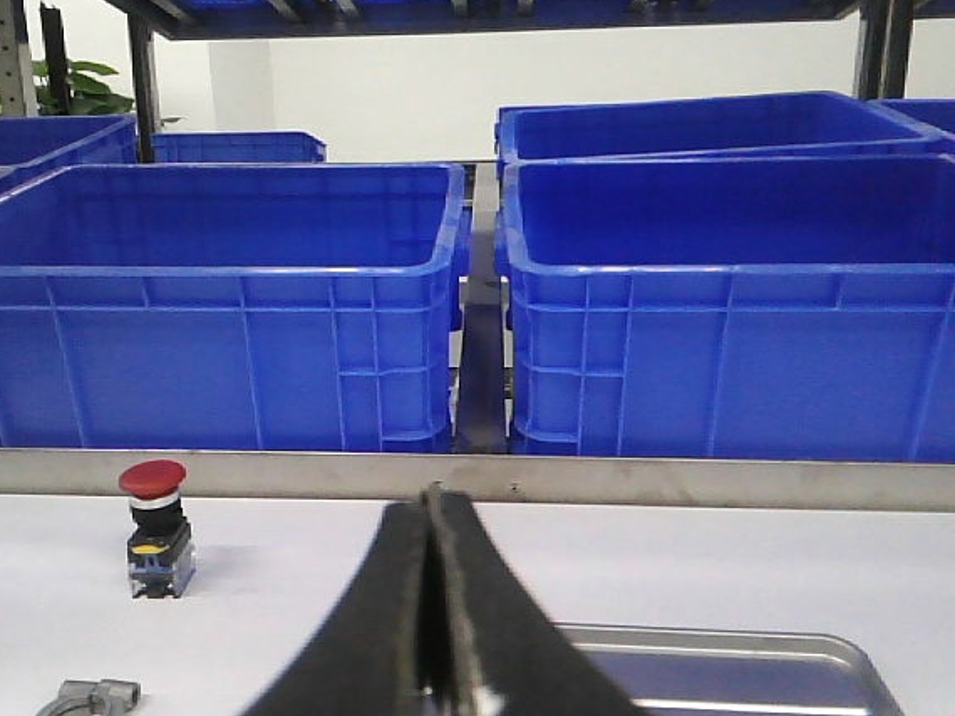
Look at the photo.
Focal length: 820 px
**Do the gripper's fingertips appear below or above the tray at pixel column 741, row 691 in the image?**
above

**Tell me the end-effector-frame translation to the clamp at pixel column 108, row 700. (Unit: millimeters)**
left by 152 mm; down by 236 mm; forward by 215 mm

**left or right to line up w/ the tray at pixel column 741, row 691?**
right

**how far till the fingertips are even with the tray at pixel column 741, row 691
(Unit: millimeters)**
~223 mm

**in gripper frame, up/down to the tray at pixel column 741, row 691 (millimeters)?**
down by 236 mm

